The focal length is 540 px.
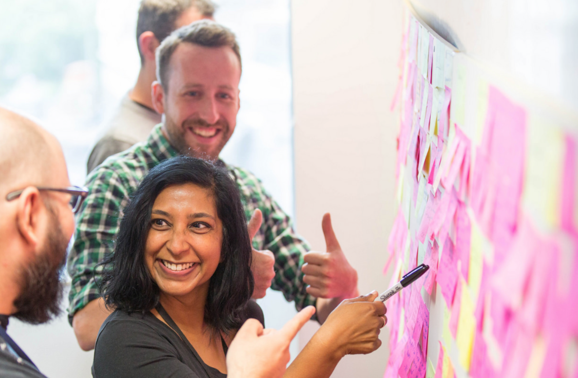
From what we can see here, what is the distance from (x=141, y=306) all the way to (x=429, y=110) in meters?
0.61

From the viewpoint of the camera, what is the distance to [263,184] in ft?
6.73

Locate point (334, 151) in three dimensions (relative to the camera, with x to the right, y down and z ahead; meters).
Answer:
(0.17, -0.14, 1.96)

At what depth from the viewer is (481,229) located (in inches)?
23.1

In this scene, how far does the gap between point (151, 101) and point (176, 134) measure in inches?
20.6

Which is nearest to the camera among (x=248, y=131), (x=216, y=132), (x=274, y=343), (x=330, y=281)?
(x=274, y=343)

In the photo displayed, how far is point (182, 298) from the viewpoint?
41.1 inches

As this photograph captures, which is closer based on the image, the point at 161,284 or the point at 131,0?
the point at 161,284

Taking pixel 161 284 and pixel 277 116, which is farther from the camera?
pixel 277 116

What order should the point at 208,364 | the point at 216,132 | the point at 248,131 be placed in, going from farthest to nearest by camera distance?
the point at 248,131 > the point at 216,132 > the point at 208,364

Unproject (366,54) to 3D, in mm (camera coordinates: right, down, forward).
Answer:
(273, -471, 1899)

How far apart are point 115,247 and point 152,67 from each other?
52.3 inches

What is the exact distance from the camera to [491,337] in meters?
0.55

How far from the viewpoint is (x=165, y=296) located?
1.02 meters

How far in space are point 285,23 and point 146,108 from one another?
0.67 metres

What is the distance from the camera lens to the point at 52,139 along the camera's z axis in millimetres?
929

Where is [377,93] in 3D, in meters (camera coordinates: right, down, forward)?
(0.31, -0.34, 1.91)

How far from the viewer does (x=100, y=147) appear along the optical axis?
85.0 inches

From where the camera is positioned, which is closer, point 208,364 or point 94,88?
point 208,364

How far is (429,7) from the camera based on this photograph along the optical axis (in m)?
1.00

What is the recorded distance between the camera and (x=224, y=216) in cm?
105

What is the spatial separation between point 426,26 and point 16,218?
0.79 metres

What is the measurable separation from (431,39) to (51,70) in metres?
1.84
